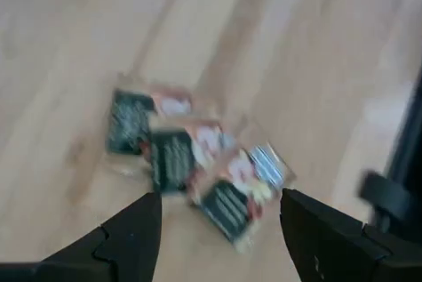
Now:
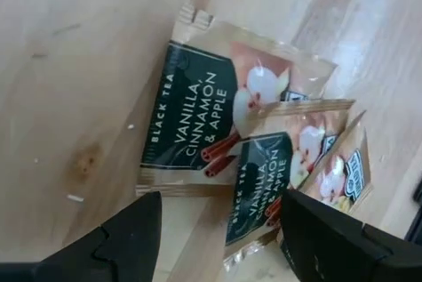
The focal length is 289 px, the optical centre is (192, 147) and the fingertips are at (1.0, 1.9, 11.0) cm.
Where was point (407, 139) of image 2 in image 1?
[329, 149]
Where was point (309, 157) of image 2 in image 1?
[210, 147]
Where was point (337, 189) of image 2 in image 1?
[246, 172]
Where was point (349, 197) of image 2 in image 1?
[265, 181]
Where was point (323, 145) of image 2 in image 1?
[223, 141]
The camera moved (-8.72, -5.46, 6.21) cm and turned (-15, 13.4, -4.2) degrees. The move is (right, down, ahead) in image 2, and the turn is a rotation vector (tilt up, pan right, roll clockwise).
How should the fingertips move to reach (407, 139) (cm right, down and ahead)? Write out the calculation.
Match in image 1: (329, 149)
Lens distortion: small
With the camera's turn undone = (329, 149) rotated by (15, -13.4, 4.2) degrees = (258, 82)
Shift in x = 258 - 407 = -149 px
Pixels from centre = 258 - 192 = 66 px
Depth = (focal length * move right - pixels from centre * move ahead) / shift = (289 * (-8.72) - 66 * 6.21) / (-149) = (-2520.08 - 409.86) / (-149) = -2929.94 / (-149) = 19.7 cm
Right of the camera ≈ 14.8 cm
Down from the camera ≈ -0.6 cm
Offset = (right, down, depth) - fingertips = (14.8, -0.6, 19.7) - (1.0, 1.9, 11.0) = (13.8, -2.5, 8.7) cm
Between the fingers? no
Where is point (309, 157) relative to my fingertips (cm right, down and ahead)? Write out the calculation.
Match in image 1: (210, 147)
Lens distortion: small
With the camera's turn undone = (210, 147) rotated by (15, -13.4, 4.2) degrees = (144, 68)
Shift in x = 144 - 309 = -165 px
Pixels from centre = 144 - 192 = -48 px
Depth = (focal length * move right - pixels from centre * move ahead) / shift = (289 * (-8.72) - (-48) * 6.21) / (-165) = (-2520.08 - (-298.08)) / (-165) = -2222 / (-165) = 13.5 cm
Right of the camera = (x - centre x) * depth / focal length = (309 - 192) * 13.5 / 289 = 5.5 cm
Down from the camera = (y - centre y) * depth / focal length = (157 - 147) * 13.5 / 289 = 0.5 cm
Offset = (right, down, depth) - fingertips = (5.5, 0.5, 13.5) - (1.0, 1.9, 11.0) = (4.5, -1.4, 2.5) cm
Between the fingers? no
